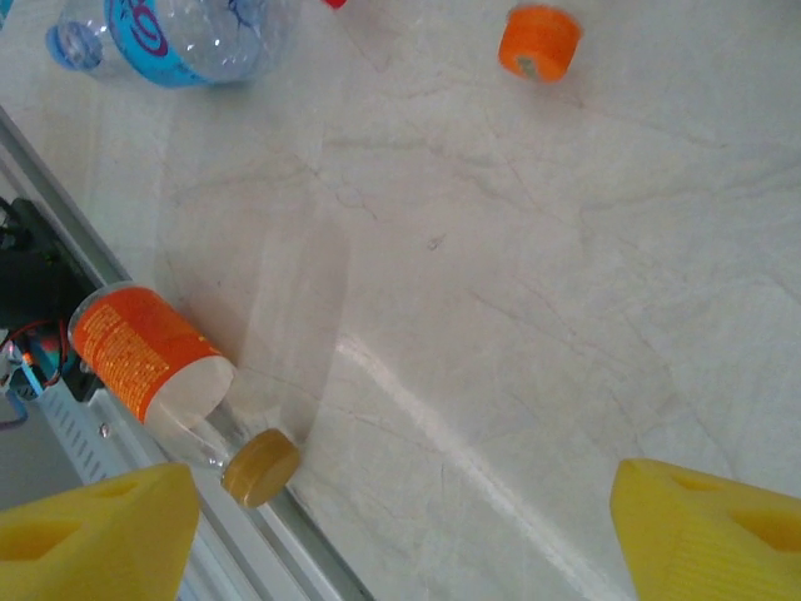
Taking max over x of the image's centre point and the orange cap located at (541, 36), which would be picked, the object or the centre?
the object
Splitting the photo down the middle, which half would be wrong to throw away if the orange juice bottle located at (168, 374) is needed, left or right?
left
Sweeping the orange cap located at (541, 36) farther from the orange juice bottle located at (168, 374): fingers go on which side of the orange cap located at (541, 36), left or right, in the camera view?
left
